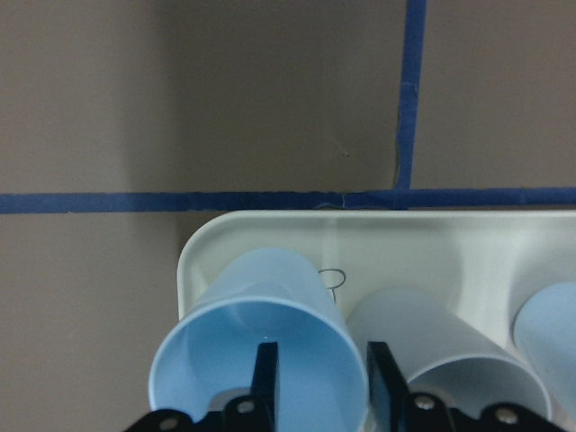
Aiming the tool tip at the light-blue IKEA cup located at [268, 297] without moving forward requires 2 cm to the left and 3 cm up.
Along the camera's viewing axis, the light-blue IKEA cup located at [268, 297] is 15 cm out.
